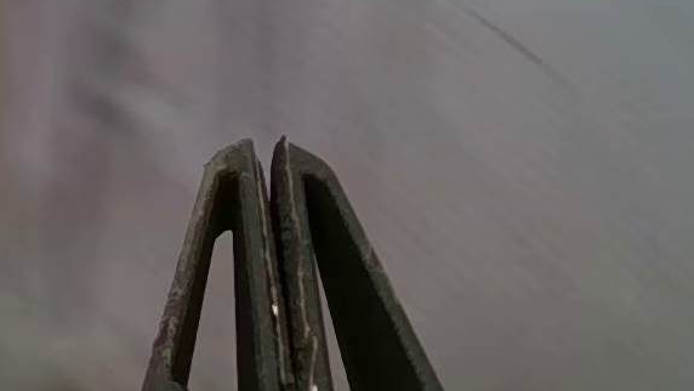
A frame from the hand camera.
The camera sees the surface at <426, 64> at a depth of 0.33 metres.
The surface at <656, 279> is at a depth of 0.33 metres.
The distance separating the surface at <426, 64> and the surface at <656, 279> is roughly 0.12 metres.
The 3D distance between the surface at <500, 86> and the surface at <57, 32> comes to 0.19 metres.
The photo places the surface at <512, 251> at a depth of 0.32 metres.
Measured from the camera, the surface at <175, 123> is 0.32 metres away.
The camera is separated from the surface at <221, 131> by 0.32 metres.
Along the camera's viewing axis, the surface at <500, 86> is 0.33 metres out.
